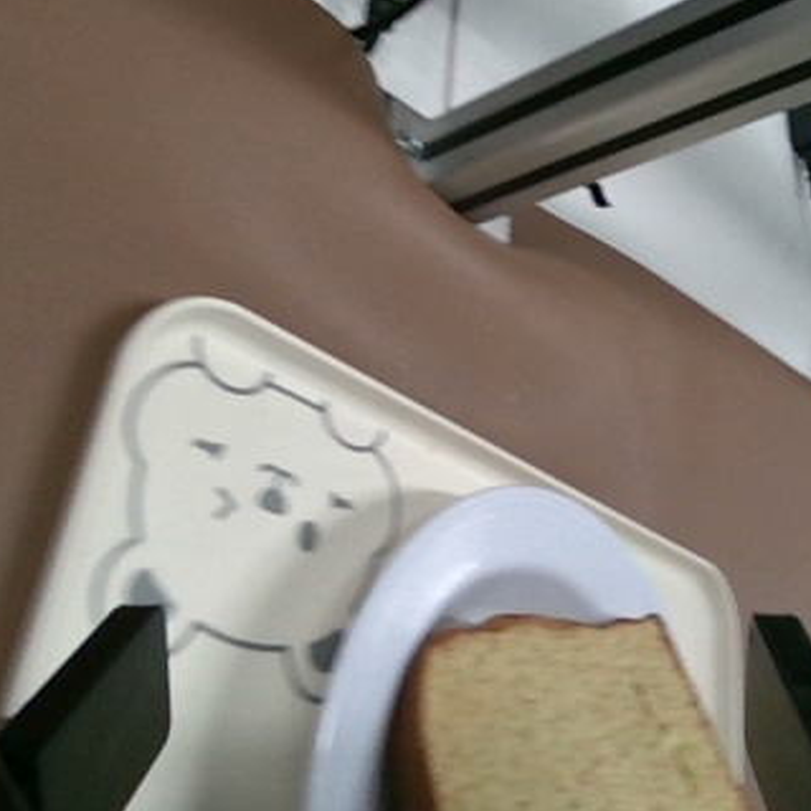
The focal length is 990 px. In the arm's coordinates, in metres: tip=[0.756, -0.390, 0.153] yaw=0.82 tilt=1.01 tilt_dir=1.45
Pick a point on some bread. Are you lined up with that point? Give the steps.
Bread: at (556, 759)
Where the gripper would land if lowered straight down: (10, 700)
Offset right in the image ≈ 0.158 m
Offset up in the image ≈ -0.017 m
Image right, in the arm's axes = (cos(yaw), sin(yaw)) = (cos(0.82), sin(0.82)) = (0.682, 0.731)
Image up, in the arm's axes = (-sin(yaw), cos(yaw)) = (-0.731, 0.682)
Move = offset right · image right + offset up · image up = 0.158 · (0.682, 0.731) + (-0.017) · (-0.731, 0.682) = (0.120, 0.104) m
New position = tip + move = (0.756, -0.390) + (0.120, 0.104) = (0.876, -0.286) m
Length of the move = √(0.120² + 0.104²) = 0.159 m
Lined up (within 0.02 m)? 0.159 ≥ 0.02, so no
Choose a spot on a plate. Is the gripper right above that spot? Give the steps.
Plate: at (518, 548)
Where the gripper would land if lowered straight down: (10, 700)
Offset right in the image ≈ 0.172 m
Offset up in the image ≈ 0.058 m
Image right, in the arm's axes = (cos(yaw), sin(yaw)) = (cos(0.82), sin(0.82)) = (0.682, 0.731)
Image up, in the arm's axes = (-sin(yaw), cos(yaw)) = (-0.731, 0.682)
Move = offset right · image right + offset up · image up = 0.172 · (0.682, 0.731) + 0.058 · (-0.731, 0.682) = (0.075, 0.165) m
New position = tip + move = (0.756, -0.390) + (0.075, 0.165) = (0.831, -0.225) m
Length of the move = √(0.075² + 0.165²) = 0.181 m
Lined up (within 0.02 m)? 0.181 ≥ 0.02, so no
